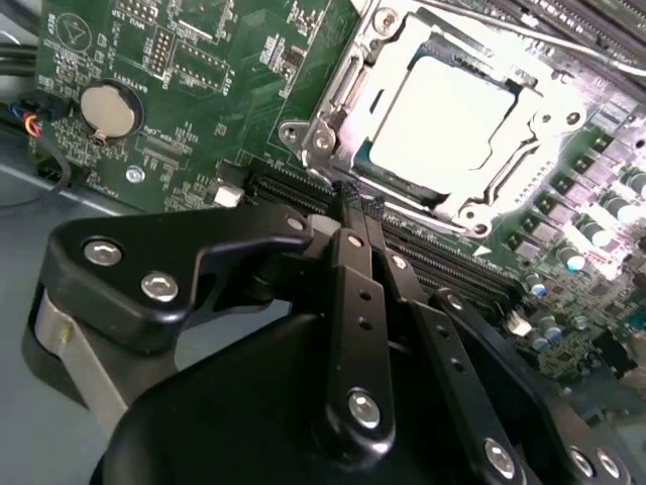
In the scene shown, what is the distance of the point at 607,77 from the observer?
0.472 feet

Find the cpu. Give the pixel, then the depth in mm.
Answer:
(444, 115), 146 mm

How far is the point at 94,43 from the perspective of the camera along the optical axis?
14.4cm

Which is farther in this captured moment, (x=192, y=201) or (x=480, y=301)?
(x=480, y=301)

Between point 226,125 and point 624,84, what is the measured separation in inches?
5.87

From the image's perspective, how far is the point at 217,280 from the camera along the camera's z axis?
0.313 feet

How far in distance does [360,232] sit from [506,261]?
9.8 cm

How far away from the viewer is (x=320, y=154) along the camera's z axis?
15.8cm

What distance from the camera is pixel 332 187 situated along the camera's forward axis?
0.168 m

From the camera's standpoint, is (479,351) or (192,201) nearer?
(479,351)

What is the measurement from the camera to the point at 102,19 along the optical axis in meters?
0.140

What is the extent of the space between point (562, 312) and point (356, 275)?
0.525ft

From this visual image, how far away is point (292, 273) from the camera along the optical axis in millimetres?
109

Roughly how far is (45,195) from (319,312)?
123 millimetres

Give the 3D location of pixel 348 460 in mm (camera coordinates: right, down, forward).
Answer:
(4, 33, 60)

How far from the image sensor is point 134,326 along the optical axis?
6.8 cm

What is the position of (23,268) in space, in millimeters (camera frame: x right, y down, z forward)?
(-101, 9, 135)
